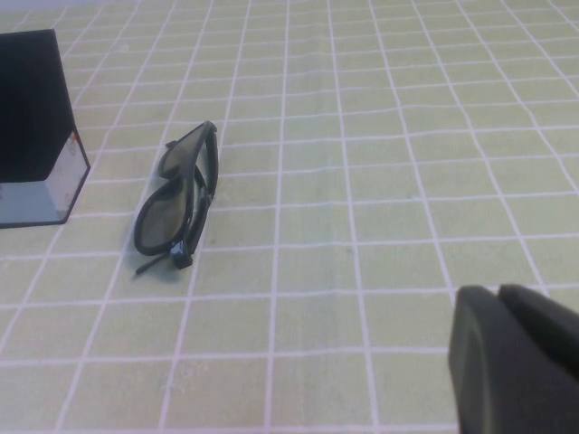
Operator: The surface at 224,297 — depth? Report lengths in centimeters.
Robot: Around 30.2 centimeters.
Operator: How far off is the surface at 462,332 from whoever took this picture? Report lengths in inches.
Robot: Around 4.4 inches.
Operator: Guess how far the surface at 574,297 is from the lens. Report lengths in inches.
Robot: Around 11.1 inches.
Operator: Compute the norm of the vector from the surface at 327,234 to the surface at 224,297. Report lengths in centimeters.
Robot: Around 7.5 centimeters.
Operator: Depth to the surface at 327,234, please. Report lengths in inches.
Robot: Around 13.1 inches.
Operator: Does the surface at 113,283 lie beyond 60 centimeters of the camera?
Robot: No.
